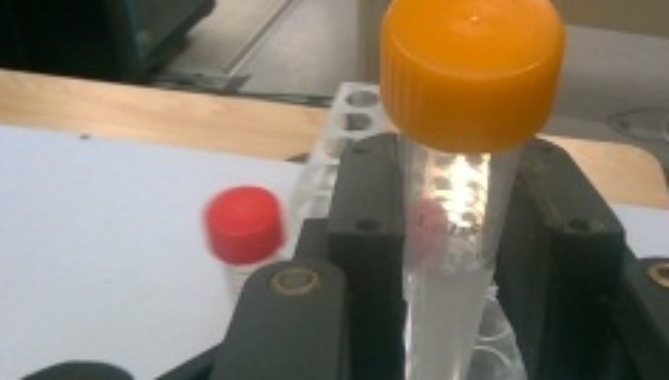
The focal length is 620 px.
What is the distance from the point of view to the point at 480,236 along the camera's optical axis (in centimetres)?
8.2

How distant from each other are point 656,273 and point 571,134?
1748 millimetres

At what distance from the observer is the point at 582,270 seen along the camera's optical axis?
0.074 metres

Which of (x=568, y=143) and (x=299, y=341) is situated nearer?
(x=299, y=341)

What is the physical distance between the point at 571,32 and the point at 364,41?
1034mm

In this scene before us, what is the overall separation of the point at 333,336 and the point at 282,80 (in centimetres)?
186.8

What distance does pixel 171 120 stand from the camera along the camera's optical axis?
0.495 metres

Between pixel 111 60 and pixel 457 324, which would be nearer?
pixel 457 324

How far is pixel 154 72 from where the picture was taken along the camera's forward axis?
6.280 ft

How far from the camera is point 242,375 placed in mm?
59

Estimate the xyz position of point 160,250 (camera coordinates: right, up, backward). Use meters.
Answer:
(-0.094, -0.033, -0.351)

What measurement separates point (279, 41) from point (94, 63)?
2.274 feet

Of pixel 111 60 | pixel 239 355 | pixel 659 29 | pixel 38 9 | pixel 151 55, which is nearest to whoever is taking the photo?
pixel 239 355

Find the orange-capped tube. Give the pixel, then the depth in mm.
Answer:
(460, 194), 75 mm

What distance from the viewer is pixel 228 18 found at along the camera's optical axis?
88.39 inches

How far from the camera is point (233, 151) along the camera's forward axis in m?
0.461

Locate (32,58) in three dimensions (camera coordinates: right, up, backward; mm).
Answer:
(-691, 305, -1509)

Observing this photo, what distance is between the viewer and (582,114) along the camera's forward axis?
5.824 feet
